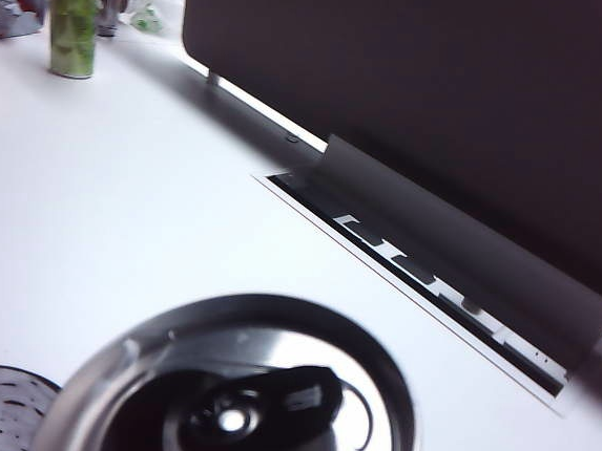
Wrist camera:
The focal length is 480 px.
camera distance: the spot at pixel (170, 1) less than the spot at pixel (157, 214)? -> No.
camera distance: the spot at pixel (452, 242) less than the spot at pixel (87, 248)? -> No.
camera distance: the spot at pixel (220, 157) less than the spot at pixel (319, 274)? -> No.
How far is the spot at pixel (424, 196) from where the picture was taken in cm? No need to be exact. -> 52 centimetres.
The spot at pixel (157, 214) to the spot at pixel (87, 248), how far in cm? No need to be exact. -> 8 centimetres.
